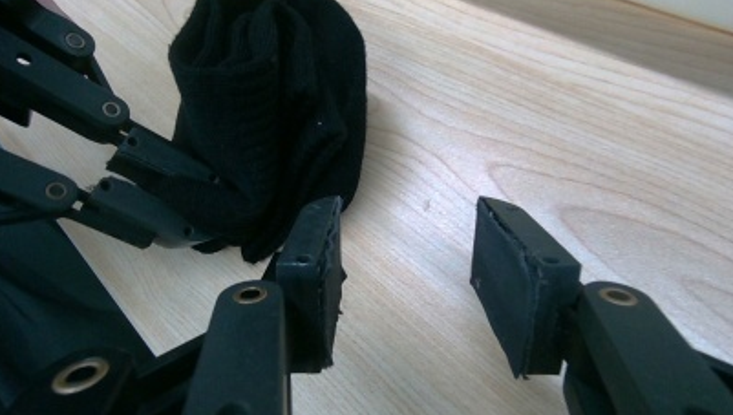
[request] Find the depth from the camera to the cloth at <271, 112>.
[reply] 5.0 in.
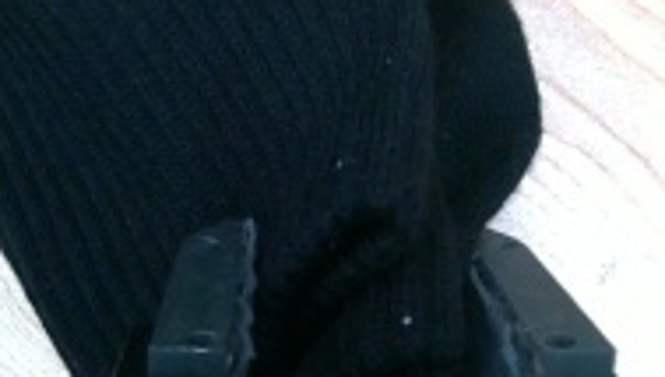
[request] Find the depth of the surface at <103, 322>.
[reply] 4.3 in.
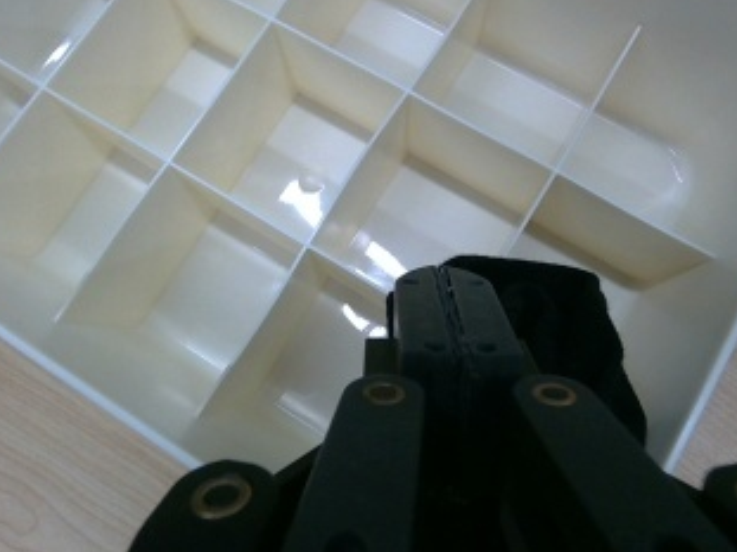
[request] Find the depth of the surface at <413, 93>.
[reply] 6.9 in.
